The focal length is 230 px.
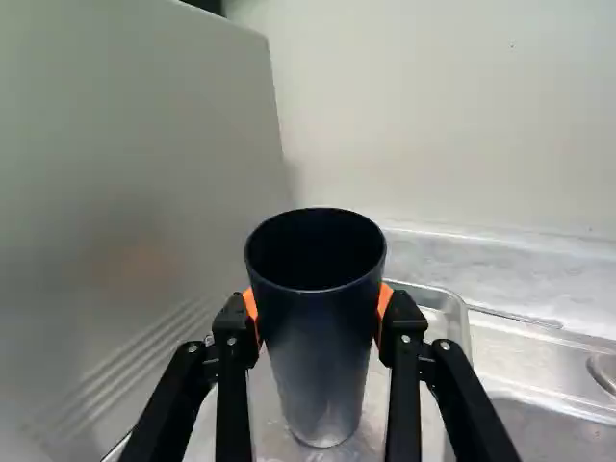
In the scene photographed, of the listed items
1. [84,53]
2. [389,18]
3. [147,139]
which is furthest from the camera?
[389,18]

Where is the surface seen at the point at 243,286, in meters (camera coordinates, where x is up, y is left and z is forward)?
(-0.055, 0.086, 0.271)

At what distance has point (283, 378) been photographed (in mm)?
127

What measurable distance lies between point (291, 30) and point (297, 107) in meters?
0.09

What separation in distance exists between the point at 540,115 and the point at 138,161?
368 mm

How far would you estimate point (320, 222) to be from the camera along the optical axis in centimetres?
14.5

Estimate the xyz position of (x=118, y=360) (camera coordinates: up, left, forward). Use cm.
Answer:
(-8.7, 14.2, 16.2)

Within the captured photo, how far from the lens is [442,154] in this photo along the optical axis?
284 mm

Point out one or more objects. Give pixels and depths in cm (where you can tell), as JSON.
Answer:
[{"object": "shiny metal tray", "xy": [454, 312], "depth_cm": 27.3}, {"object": "dark cup", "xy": [322, 337]}]

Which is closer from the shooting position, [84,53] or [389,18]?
[84,53]

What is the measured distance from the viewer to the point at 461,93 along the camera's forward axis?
25.2cm

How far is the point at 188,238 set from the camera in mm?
199

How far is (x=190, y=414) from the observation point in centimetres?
10.6

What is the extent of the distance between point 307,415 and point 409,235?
25.3 cm

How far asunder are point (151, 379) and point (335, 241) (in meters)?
0.19

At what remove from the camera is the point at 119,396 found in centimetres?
16.5

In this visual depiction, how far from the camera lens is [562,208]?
0.25 m

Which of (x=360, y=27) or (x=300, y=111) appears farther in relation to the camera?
(x=300, y=111)
